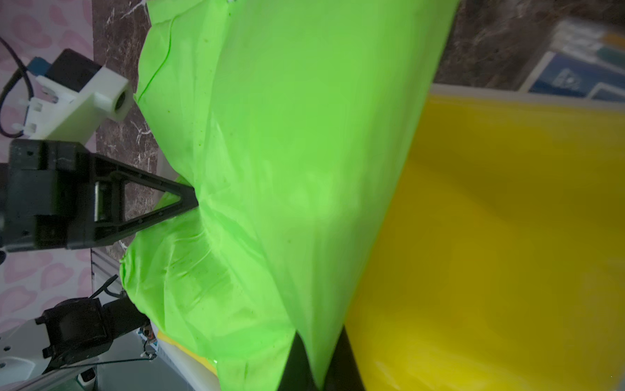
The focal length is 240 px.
Please tell me the depth of pixel (103, 313) as seen from the camera. Report lengths in cm. Number only. 41.5
Looking at this photo, what's the depth of pixel (189, 313) in cm? Number only. 15.4
Tell me the distance from the viewpoint to pixel (113, 294). Report lengths in cm. Number only. 49.1
Could you work out the distance between pixel (113, 294) and pixel (47, 244) in cm? Number only. 44.8
What depth would a depth sensor at the camera report for pixel (47, 244) in cm? Number only. 15.0
Which is the closer of the two, pixel (105, 386) or pixel (571, 68)? pixel (571, 68)
what is distance of pixel (499, 25) to the camera
Report lengths in cm. Number only. 17.2
